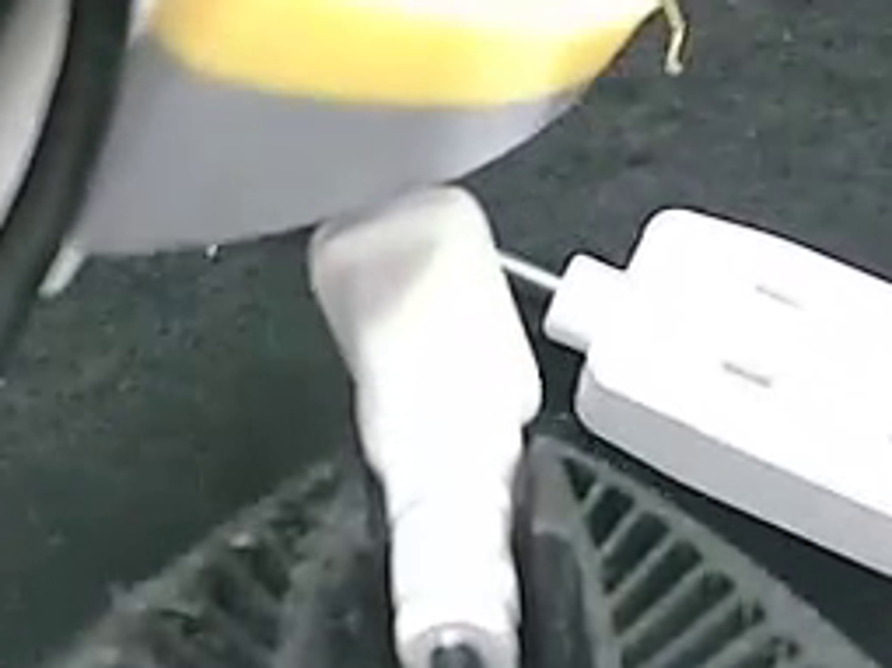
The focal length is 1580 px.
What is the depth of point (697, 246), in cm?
19.9
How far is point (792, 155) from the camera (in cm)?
23.2
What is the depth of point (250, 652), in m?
0.104
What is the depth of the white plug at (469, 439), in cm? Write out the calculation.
Real size ≈ 1.3 cm
Edges: (370, 463), (526, 427)
Apparent size = √((526 − 370)² + (463 − 427)²) = 160 px
Depth = focal length × real size ÷ apparent size = 1580 × 1.3 ÷ 160 = 12.8 cm
